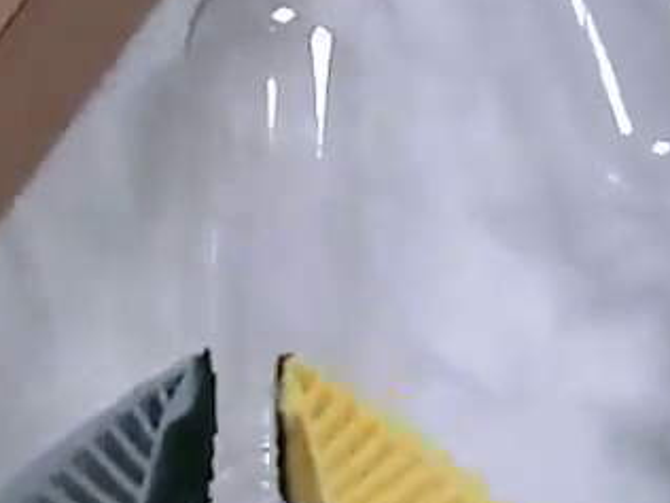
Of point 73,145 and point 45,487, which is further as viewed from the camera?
point 73,145

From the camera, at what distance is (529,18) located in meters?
0.200

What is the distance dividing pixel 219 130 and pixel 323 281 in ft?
0.130

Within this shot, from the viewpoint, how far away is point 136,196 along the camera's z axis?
20.6 centimetres

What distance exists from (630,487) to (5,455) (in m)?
0.132

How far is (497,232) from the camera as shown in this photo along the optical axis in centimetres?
20.1

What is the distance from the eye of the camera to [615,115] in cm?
19.9

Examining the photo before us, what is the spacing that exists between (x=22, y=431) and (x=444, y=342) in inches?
3.68

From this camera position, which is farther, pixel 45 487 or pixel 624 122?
pixel 624 122

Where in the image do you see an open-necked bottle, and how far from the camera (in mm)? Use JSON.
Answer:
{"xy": [287, 124], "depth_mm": 204}

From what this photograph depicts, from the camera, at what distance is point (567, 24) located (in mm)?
200

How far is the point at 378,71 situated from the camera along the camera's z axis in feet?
0.664

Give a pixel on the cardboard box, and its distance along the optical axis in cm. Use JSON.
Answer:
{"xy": [54, 124], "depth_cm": 20.1}

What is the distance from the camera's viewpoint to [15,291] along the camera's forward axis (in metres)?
0.208

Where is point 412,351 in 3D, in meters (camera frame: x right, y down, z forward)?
(0.016, 0.021, 0.201)

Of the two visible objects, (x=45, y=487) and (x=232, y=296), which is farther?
(x=232, y=296)

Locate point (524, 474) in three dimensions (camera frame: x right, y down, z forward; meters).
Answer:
(0.039, 0.045, 0.198)

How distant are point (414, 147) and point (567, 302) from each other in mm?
45

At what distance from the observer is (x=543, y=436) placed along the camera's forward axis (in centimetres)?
19.8
